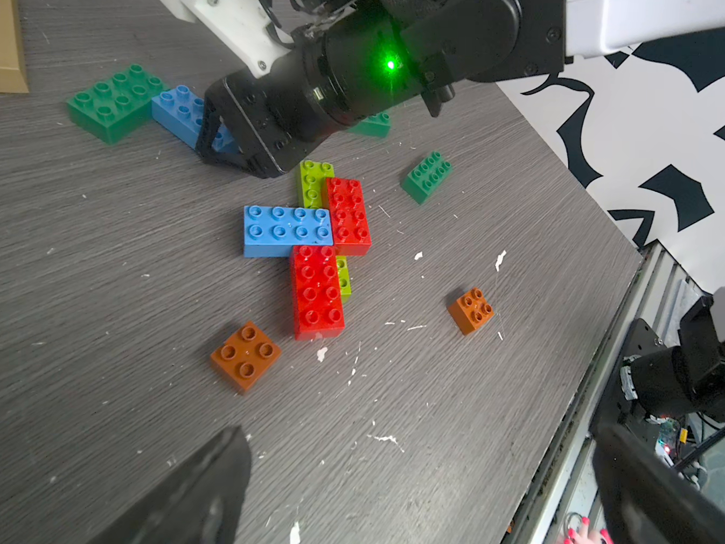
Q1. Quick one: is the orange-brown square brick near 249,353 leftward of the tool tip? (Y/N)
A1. Y.

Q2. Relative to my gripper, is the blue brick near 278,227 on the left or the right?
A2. Left.

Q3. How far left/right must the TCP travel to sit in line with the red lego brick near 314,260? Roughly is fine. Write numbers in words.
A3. Eight centimetres left.

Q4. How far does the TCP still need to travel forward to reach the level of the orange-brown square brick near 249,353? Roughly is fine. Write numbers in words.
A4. Twelve centimetres.

